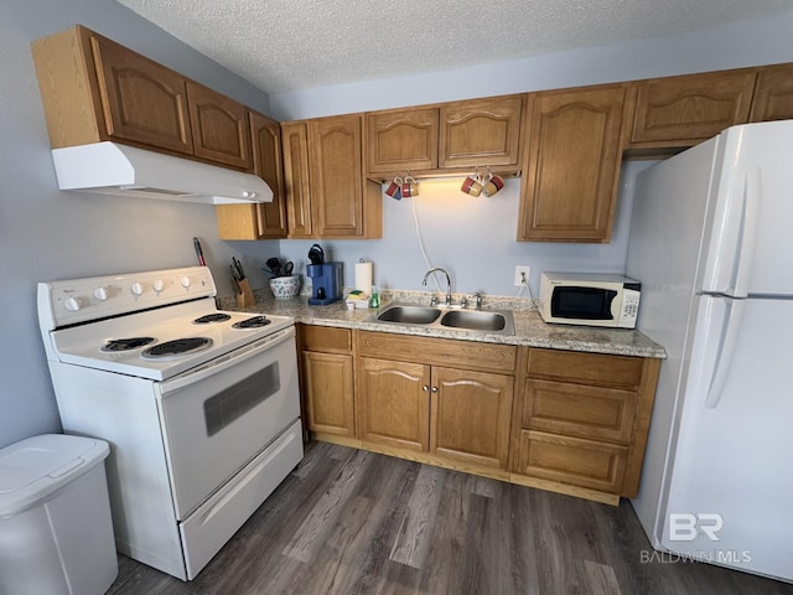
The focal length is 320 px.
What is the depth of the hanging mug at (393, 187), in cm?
209.2
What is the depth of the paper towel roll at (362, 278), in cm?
236.3
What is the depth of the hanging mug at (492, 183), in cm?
190.3
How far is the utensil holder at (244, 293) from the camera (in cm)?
229.9
